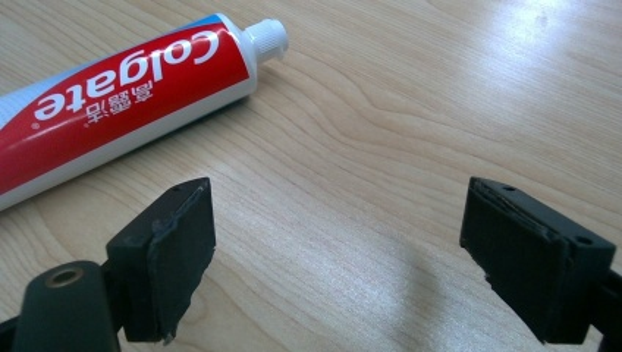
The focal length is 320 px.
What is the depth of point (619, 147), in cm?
15.1
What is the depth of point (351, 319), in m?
0.11
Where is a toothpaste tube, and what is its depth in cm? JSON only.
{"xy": [77, 119], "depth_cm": 11.6}
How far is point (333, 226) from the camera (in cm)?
12.7
